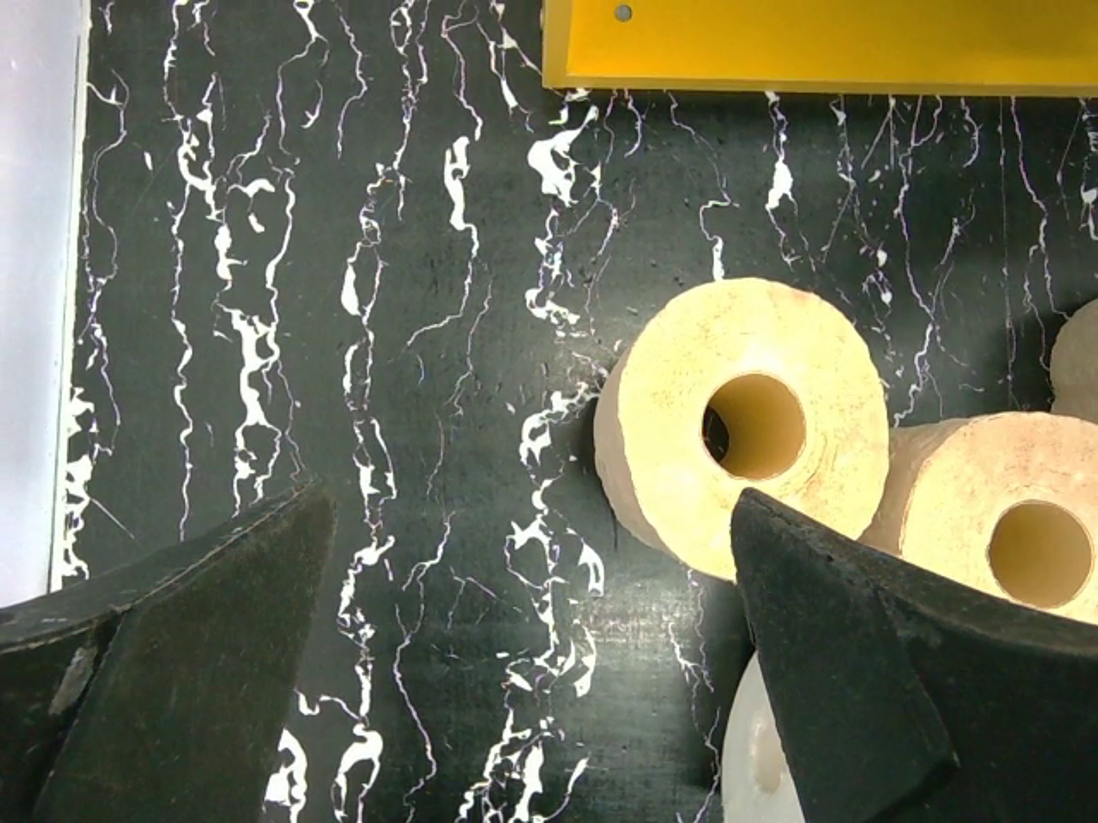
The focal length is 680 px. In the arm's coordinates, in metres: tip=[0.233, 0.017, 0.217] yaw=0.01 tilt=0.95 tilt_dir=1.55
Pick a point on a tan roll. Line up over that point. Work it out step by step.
Tan roll: pixel (764, 352)
Where the gripper would land: (516, 482)
Offset right in the image ≈ 0.092 m
Offset up in the image ≈ 0.052 m
Image right, in the arm's axes = (cos(yaw), sin(yaw)) = (cos(0.01), sin(0.01)) = (1.000, 0.010)
Image up, in the arm's axes = (-sin(yaw), cos(yaw)) = (-0.010, 1.000)
Move = offset right × image right + offset up × image up = 0.092 × (1.000, 0.010) + 0.052 × (-0.010, 1.000) = (0.091, 0.053) m
New position = tip + move = (0.233, 0.017) + (0.091, 0.053) = (0.324, 0.070) m
Length of the move = √(0.091² + 0.053²) = 0.105 m
Lined up before the move (within 0.02 m)? 0.105 ≥ 0.02, so no
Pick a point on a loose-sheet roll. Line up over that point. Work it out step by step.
Loose-sheet roll: pixel (1073, 369)
Where the gripper would land: (516, 482)
Offset right in the image ≈ 0.288 m
Offset up in the image ≈ 0.061 m
Image right, in the arm's axes = (cos(yaw), sin(yaw)) = (cos(0.01), sin(0.01)) = (1.000, 0.010)
Image up, in the arm's axes = (-sin(yaw), cos(yaw)) = (-0.010, 1.000)
Move = offset right × image right + offset up × image up = 0.288 × (1.000, 0.010) + 0.061 × (-0.010, 1.000) = (0.287, 0.064) m
New position = tip + move = (0.233, 0.017) + (0.287, 0.064) = (0.520, 0.081) m
Length of the move = √(0.287² + 0.064²) = 0.294 m
Lined up before the move (within 0.02 m)? 0.294 ≥ 0.02, so no
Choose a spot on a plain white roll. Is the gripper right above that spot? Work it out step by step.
Plain white roll: pixel (757, 780)
Where the gripper would land: (516, 482)
Offset right in the image ≈ 0.106 m
Offset up in the image ≈ -0.127 m
Image right, in the arm's axes = (cos(yaw), sin(yaw)) = (cos(0.01), sin(0.01)) = (1.000, 0.010)
Image up, in the arm's axes = (-sin(yaw), cos(yaw)) = (-0.010, 1.000)
Move = offset right × image right + offset up × image up = 0.106 × (1.000, 0.010) + (-0.127) × (-0.010, 1.000) = (0.107, -0.126) m
New position = tip + move = (0.233, 0.017) + (0.107, -0.126) = (0.340, -0.109) m
Length of the move = √(0.107² + (-0.126)²) = 0.165 m
Lined up (within 0.02 m)? 0.165 ≥ 0.02, so no
